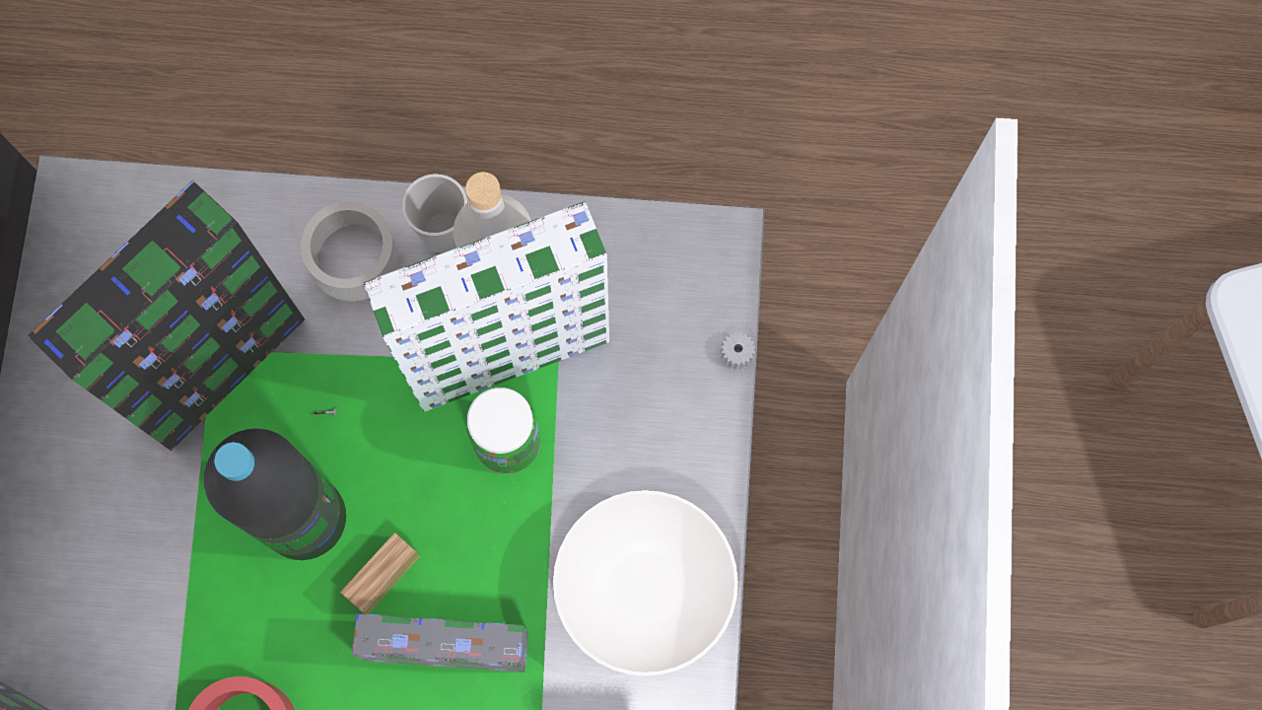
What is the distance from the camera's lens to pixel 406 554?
1.600 m

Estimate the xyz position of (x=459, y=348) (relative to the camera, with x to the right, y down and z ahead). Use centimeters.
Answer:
(-16.1, -0.6, 151.2)

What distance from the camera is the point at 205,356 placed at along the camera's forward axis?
156.2 centimetres

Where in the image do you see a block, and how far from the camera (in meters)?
(380, 574), 1.595 meters

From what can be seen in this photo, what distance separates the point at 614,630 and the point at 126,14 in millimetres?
1560

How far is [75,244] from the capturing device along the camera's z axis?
1725 mm

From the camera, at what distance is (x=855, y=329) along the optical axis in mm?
2514

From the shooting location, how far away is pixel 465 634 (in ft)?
5.026

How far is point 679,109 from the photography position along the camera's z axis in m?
2.607

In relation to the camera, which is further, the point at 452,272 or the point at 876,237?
the point at 876,237

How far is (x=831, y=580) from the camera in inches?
95.06

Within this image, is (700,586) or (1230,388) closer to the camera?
(700,586)

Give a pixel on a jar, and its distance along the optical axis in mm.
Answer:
(503, 430), 1560 mm

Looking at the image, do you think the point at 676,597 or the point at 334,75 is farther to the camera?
the point at 334,75

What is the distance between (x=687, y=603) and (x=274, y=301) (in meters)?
0.515

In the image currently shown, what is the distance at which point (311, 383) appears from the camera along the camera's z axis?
168.6 centimetres

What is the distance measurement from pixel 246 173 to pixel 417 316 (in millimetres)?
452

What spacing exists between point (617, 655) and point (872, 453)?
678 millimetres

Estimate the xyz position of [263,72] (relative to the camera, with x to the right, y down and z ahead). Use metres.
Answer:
(-0.600, -0.462, 2.621)
